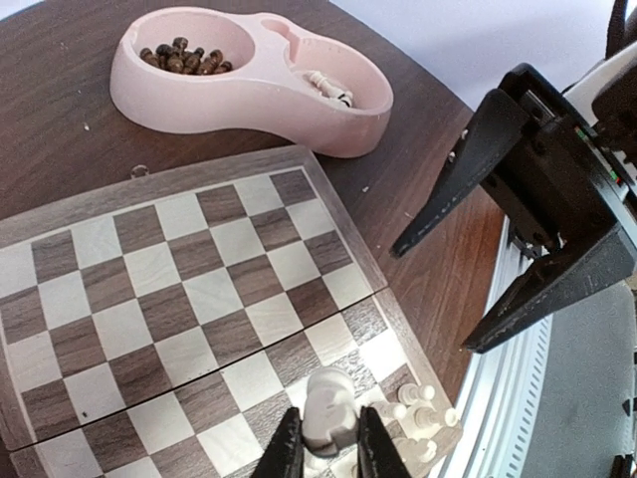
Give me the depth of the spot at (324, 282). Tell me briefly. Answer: From where the picture was taken, the spot at (324, 282) is about 23.7 cm away.
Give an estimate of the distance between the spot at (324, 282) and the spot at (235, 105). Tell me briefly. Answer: As the crow flies, the spot at (324, 282) to the spot at (235, 105) is 17.4 cm.
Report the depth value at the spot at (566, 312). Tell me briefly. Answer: The distance from the camera to the spot at (566, 312) is 40.8 cm.
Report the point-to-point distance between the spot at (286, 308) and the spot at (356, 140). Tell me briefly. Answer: The distance from the spot at (286, 308) to the spot at (356, 140) is 19.2 cm.
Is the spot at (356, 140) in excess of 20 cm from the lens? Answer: yes
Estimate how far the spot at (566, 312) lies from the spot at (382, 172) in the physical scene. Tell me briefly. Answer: distance from the spot at (382, 172) to the spot at (566, 312) is roughly 35.2 cm
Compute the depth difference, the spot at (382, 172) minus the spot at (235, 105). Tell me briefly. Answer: The range offset of the spot at (382, 172) beyond the spot at (235, 105) is 8.1 cm.
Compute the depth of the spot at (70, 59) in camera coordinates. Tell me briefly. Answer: The range from the camera to the spot at (70, 59) is 24.5 cm.
